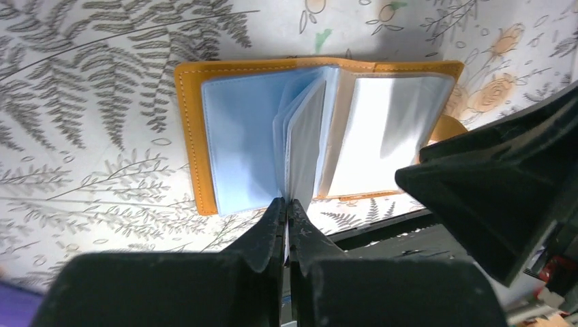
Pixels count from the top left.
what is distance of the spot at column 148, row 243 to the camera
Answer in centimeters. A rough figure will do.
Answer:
20 centimeters.
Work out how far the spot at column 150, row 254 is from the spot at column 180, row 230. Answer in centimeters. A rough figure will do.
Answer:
19 centimeters.
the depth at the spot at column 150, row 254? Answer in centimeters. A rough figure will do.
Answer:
3 centimeters.
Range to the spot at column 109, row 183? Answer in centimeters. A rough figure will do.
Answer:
17 centimeters.
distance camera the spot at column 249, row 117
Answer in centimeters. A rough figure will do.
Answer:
16 centimeters.
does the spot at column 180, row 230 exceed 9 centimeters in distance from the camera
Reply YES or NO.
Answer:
YES.
